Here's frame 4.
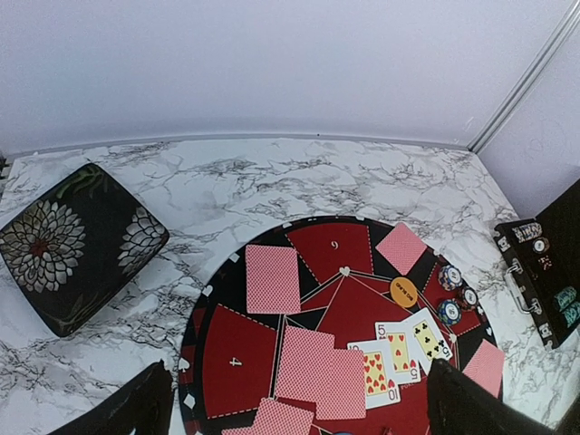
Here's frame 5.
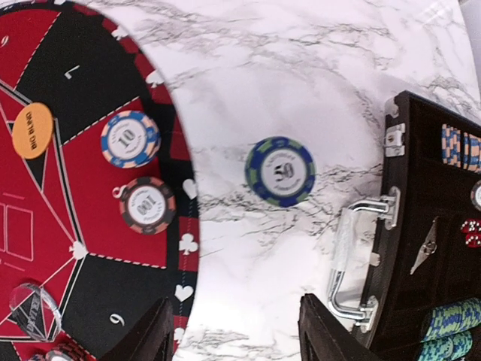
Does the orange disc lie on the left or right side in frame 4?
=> right
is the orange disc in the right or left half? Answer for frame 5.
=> left
